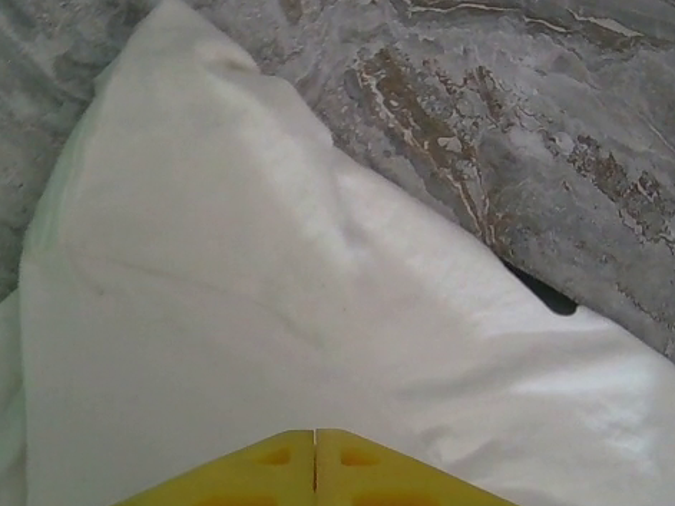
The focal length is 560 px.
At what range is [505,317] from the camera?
0.314m

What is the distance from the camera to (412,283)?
28.8 centimetres

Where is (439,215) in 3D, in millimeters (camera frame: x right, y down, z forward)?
(51, -19, 287)

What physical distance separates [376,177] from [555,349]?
16.6 centimetres

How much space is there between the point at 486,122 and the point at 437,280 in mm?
96

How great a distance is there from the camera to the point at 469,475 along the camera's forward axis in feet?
1.026

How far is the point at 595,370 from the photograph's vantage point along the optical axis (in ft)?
1.196

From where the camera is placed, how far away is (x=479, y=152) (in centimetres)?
31.5

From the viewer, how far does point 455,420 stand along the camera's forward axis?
30.8cm

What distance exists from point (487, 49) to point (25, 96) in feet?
0.782

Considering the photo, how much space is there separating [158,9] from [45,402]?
0.151 m

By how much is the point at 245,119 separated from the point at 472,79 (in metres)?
0.157

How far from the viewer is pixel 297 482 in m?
0.072

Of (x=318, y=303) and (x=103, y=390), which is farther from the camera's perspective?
(x=318, y=303)

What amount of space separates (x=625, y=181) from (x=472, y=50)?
0.505ft

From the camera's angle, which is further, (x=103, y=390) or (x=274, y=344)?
(x=274, y=344)

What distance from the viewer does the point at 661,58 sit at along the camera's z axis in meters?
0.405

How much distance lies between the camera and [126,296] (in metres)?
0.217

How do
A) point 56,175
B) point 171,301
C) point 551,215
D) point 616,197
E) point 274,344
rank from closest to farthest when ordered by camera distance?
point 56,175 → point 171,301 → point 274,344 → point 551,215 → point 616,197

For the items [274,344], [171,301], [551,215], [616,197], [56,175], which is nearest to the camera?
[56,175]

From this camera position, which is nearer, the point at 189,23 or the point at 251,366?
the point at 189,23

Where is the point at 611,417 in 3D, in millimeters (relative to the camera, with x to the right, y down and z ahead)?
(179, 108, 377)

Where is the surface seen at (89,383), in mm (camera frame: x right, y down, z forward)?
(-95, 50, 210)
